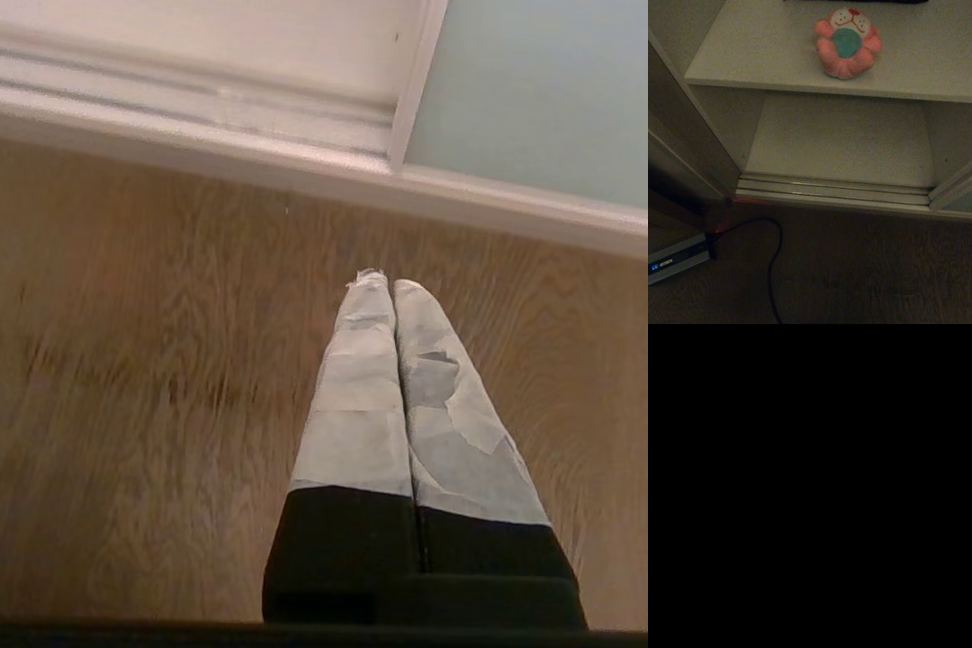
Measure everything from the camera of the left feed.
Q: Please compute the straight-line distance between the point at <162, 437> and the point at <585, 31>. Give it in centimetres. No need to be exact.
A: The distance is about 55 cm.
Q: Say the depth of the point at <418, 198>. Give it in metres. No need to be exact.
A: About 0.69 m.
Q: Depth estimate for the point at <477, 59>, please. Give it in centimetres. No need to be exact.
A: Close to 47 cm.
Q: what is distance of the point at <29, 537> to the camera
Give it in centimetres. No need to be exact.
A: About 60 cm from the camera.
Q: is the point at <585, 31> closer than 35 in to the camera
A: Yes.
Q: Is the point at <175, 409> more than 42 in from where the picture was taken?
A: No.
